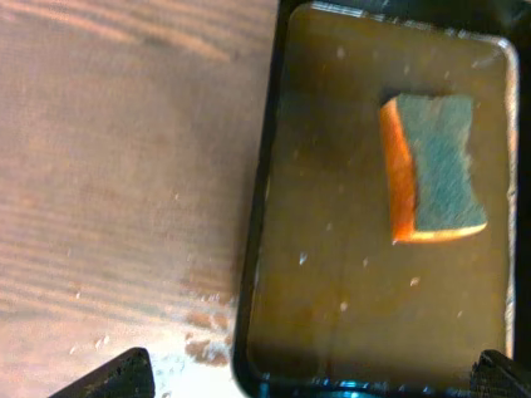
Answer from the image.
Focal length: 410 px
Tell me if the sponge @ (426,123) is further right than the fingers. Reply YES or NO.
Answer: YES
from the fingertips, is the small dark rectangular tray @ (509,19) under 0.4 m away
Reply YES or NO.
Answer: YES
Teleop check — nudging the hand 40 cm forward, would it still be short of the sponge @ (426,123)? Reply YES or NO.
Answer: NO
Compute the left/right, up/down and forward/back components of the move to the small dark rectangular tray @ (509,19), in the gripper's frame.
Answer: 0.136 m to the right, then 0.078 m up, then 0.244 m forward
